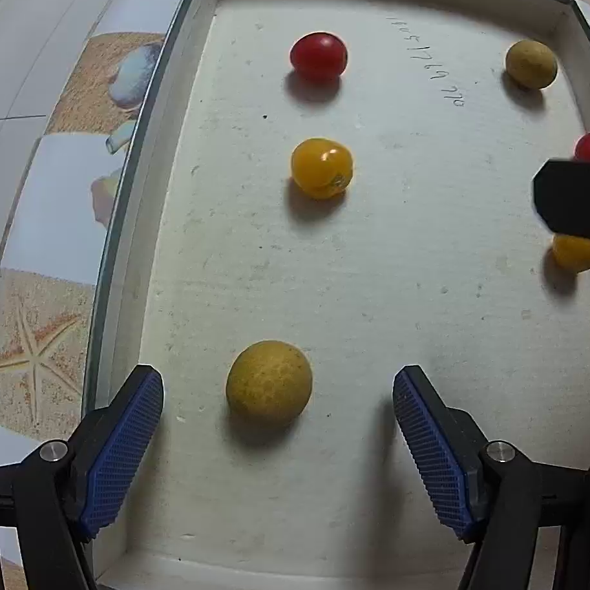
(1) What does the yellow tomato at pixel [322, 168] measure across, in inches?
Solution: 0.9 in or so.
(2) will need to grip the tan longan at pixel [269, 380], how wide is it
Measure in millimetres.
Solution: 25 mm wide.
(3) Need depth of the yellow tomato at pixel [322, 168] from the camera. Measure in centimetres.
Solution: 13.2 cm, roughly.
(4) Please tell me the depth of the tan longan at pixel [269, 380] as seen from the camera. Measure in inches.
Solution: Roughly 4.3 in.
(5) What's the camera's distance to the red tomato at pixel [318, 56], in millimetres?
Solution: Approximately 145 mm.
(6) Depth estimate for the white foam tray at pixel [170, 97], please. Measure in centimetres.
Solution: Somewhere near 14.2 cm.
